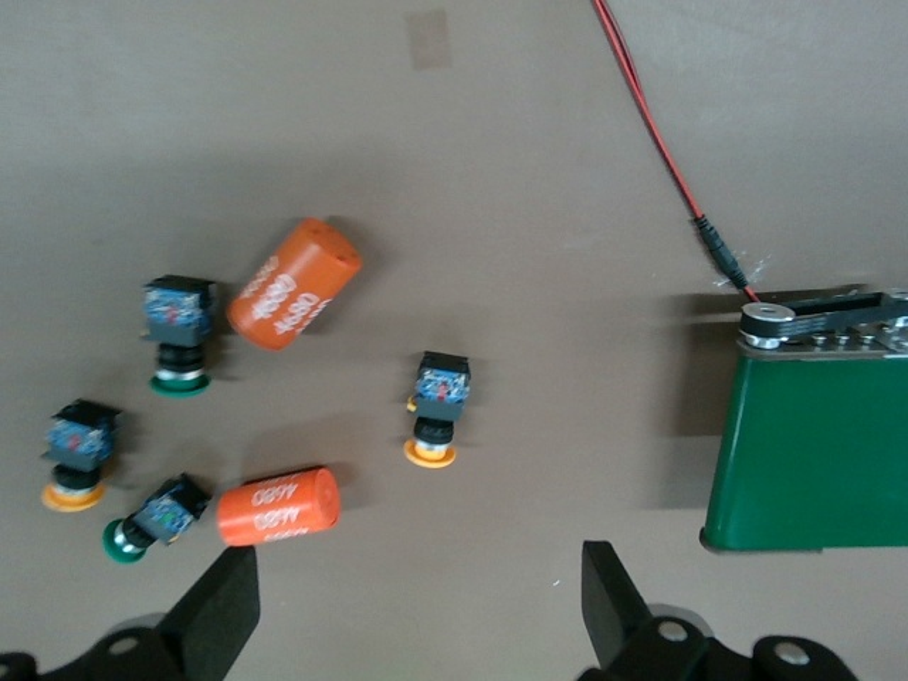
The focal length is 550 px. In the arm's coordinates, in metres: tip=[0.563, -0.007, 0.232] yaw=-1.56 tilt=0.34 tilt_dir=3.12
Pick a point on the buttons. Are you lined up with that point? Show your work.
Buttons: pixel (433, 412)
Spot straight below the gripper: (445, 294)
Gap right in the image ≈ -0.010 m
Gap up in the image ≈ -0.077 m
Image right, in the arm's axes = (cos(yaw), sin(yaw)) = (cos(-1.56), sin(-1.56)) = (0.011, -1.000)
Image up, in the arm's axes = (-sin(yaw), cos(yaw)) = (1.000, 0.011)
Move = gap right × image right + gap up × image up = -0.010 × (0.011, -1.000) + (-0.077) × (1.000, 0.011) = (-0.077, 0.009) m
New position = tip + move = (0.563, -0.007) + (-0.077, 0.009) = (0.486, 0.002) m
Distance to move = √((-0.077)² + 0.009²) = 0.078 m
Lined up (within 0.02 m)? 0.078 ≥ 0.02, so no
